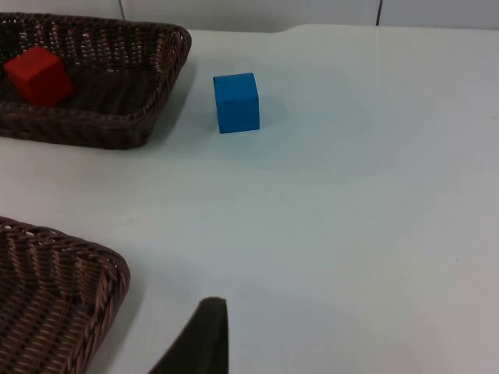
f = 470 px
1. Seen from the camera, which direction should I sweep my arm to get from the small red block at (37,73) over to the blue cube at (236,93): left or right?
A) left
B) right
B
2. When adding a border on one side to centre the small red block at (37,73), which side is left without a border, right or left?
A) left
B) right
B
